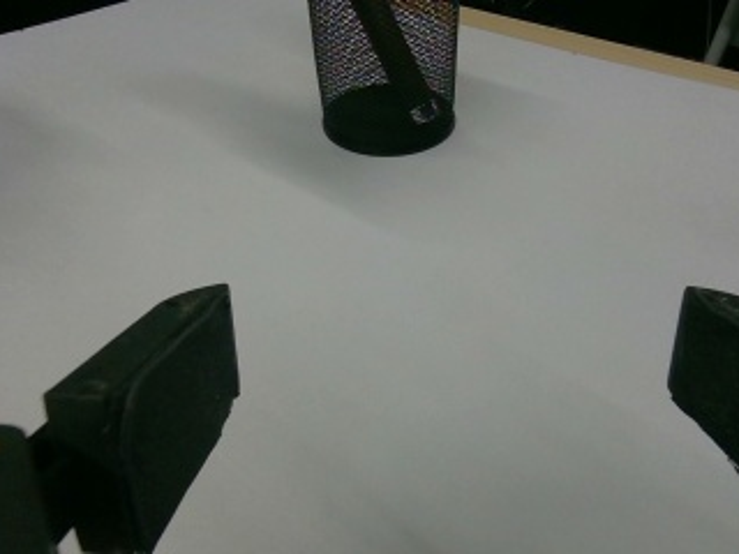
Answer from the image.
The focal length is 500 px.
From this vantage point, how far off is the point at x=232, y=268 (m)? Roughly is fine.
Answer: 0.23 m
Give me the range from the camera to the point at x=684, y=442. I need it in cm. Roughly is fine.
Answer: 16 cm
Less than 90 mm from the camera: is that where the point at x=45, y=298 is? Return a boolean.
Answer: false
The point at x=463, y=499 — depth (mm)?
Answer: 154 mm
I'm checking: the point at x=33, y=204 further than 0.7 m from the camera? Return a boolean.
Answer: false
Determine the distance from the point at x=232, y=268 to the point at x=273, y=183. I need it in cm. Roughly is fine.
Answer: 7 cm
